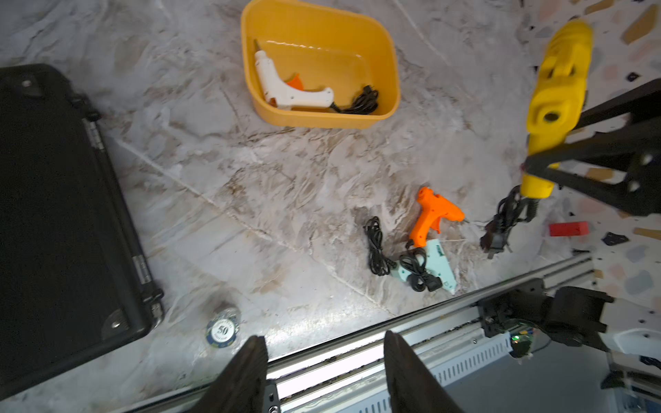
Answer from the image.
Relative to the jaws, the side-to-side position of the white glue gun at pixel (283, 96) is 6.7 cm to the left.
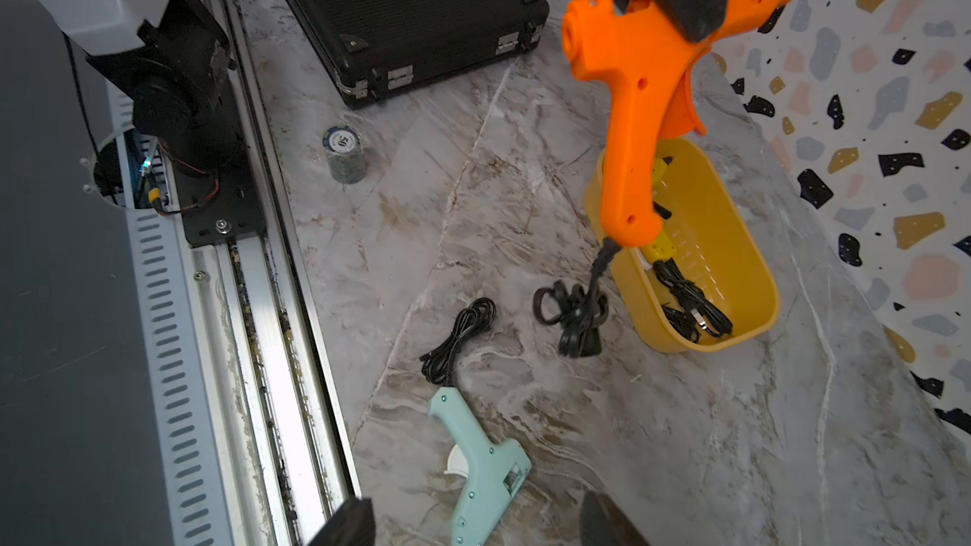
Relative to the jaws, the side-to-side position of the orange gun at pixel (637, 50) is 6.8 cm to the right.
